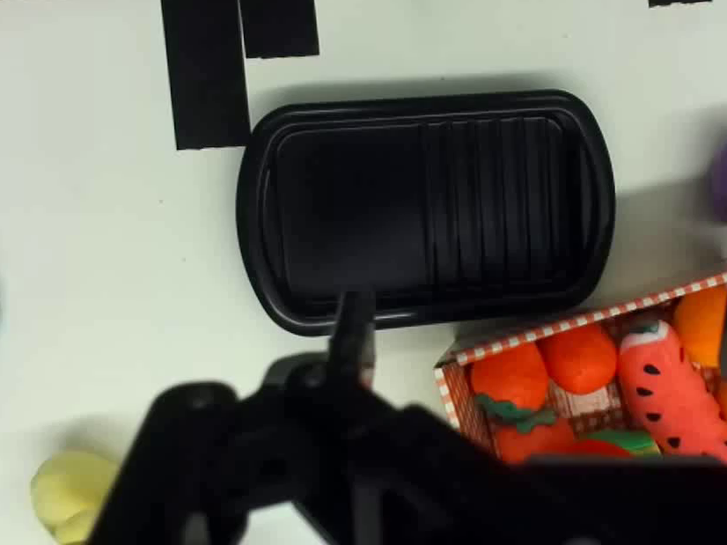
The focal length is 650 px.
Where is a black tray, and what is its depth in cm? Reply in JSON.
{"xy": [427, 210], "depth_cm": 46.6}
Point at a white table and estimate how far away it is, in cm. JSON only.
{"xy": [56, 131], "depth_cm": 42.6}
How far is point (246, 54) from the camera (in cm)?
43.7
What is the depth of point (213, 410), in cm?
10.5
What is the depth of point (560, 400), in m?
0.49
